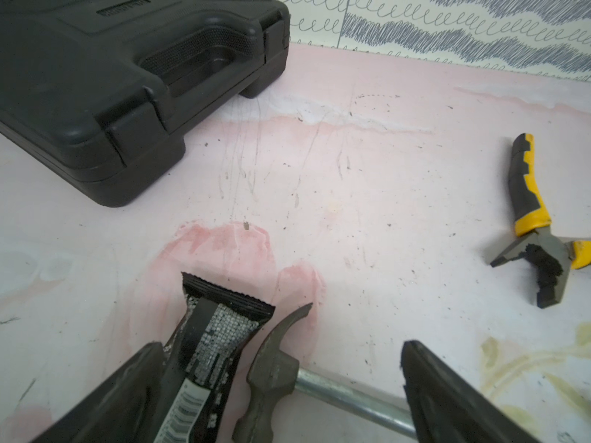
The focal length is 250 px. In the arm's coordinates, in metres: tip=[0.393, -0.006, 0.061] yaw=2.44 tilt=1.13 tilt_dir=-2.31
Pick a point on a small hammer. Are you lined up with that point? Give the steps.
Small hammer: at (270, 379)
Going straight down, the gripper lands at: (278, 368)
Error right in the image ≈ -0.004 m
Error up in the image ≈ -0.005 m
Image right, in the arm's axes = (cos(yaw), sin(yaw)) = (cos(2.44), sin(2.44)) = (-0.764, 0.645)
Image up, in the arm's axes = (-sin(yaw), cos(yaw)) = (-0.645, -0.764)
Move = error right * image right + error up * image up = -0.004 * (-0.764, 0.645) + (-0.005) * (-0.645, -0.764) = (0.006, 0.001) m
New position = tip + move = (0.393, -0.006) + (0.006, 0.001) = (0.399, -0.005) m
Distance to move = sqrt(0.006^2 + 0.001^2) = 0.006 m
Lined up (within 0.02 m)? 0.006 < 0.02, so yes
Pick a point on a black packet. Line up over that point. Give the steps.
Black packet: at (209, 345)
Going straight down, the gripper lands at: (278, 368)
Error right in the image ≈ -0.033 m
Error up in the image ≈ 0.008 m
Image right, in the arm's axes = (cos(yaw), sin(yaw)) = (cos(2.44), sin(2.44)) = (-0.764, 0.645)
Image up, in the arm's axes = (-sin(yaw), cos(yaw)) = (-0.645, -0.764)
Move = error right * image right + error up * image up = -0.033 * (-0.764, 0.645) + 0.008 * (-0.645, -0.764) = (0.020, -0.027) m
New position = tip + move = (0.393, -0.006) + (0.020, -0.027) = (0.413, -0.033) m
Distance to move = sqrt(0.020^2 + (-0.027)^2) = 0.034 m
Lined up before the move (within 0.02 m)? 0.034 >= 0.02, so no
